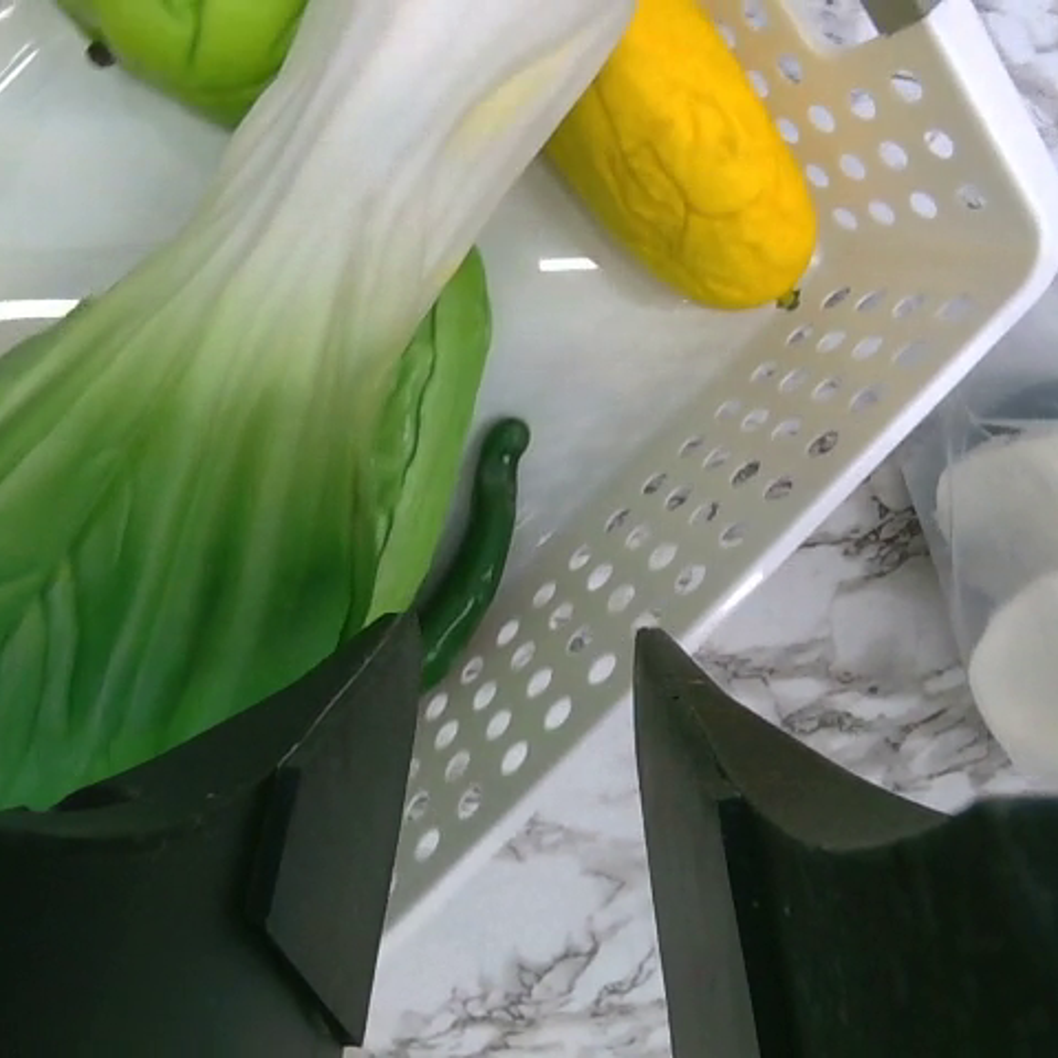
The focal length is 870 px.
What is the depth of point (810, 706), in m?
0.32
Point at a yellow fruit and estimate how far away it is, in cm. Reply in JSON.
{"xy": [671, 148], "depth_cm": 19.7}
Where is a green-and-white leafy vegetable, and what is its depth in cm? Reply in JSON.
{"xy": [186, 490], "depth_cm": 14.8}
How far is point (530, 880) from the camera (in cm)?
30.2
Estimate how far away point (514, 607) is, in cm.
25.6
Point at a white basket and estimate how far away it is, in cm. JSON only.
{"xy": [699, 435], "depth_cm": 25.0}
